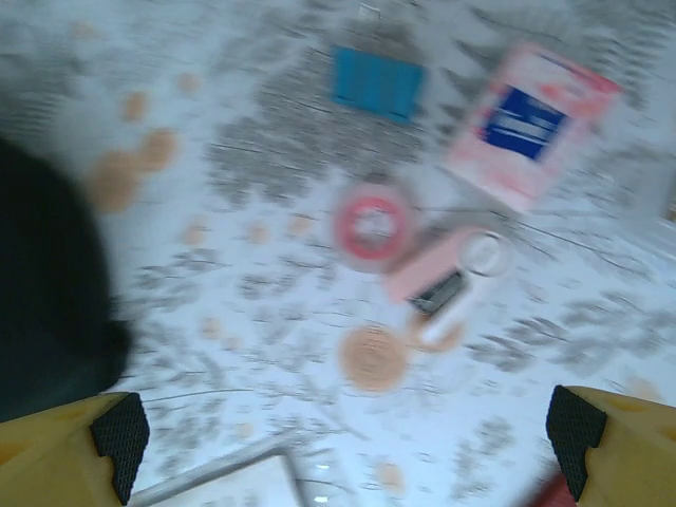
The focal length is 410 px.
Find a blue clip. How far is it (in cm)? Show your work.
Position in the image: (377, 83)
Edge pixels: (332, 73), (418, 96)
Size in pixels = √((418 - 332)² + (96 - 73)²) = 89 px
Real size ≈ 5.1 cm
Distance = focal length · real size / size in pixels = 410 · 5.1 / 89 = 23.5 cm
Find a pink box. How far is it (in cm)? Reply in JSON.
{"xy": [531, 124], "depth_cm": 19.5}
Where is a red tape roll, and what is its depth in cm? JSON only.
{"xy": [372, 225], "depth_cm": 24.1}
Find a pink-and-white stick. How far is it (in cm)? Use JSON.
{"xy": [449, 277], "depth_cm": 20.7}
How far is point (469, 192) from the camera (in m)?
0.228
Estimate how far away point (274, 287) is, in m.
0.258
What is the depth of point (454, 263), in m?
0.206
